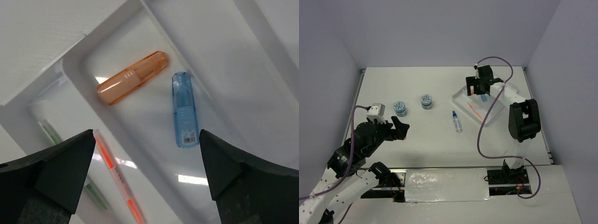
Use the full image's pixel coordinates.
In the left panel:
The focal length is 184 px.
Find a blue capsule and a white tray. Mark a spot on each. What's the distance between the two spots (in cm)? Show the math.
Blue capsule: pixel (184, 109), depth ≈ 20.5 cm
White tray: pixel (70, 70), depth ≈ 19.6 cm
Gap in the image plane ≈ 13.1 cm
Depth gap = 20.5 − 19.6 = 0.9 cm
Straight-line distance = √(gap in the image plane² + depth gap²) = √(13.1² + 0.9²) = 13.1 cm
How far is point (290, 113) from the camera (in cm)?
20.6
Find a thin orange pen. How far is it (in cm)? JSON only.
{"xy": [117, 177], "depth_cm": 23.6}
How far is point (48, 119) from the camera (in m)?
0.233
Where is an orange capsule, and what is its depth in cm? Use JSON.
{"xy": [133, 77], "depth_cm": 20.1}
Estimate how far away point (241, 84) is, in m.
0.204
